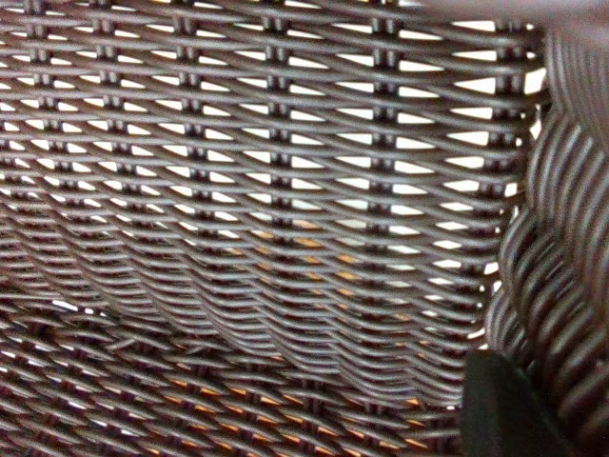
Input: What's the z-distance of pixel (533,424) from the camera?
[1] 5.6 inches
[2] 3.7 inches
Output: 2
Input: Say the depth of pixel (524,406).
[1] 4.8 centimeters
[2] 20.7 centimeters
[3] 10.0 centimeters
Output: 3
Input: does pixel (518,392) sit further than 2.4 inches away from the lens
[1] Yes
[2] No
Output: 1
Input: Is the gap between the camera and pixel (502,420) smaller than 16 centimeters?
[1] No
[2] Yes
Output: 2
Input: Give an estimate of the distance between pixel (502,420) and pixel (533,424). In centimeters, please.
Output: 0.5 centimeters
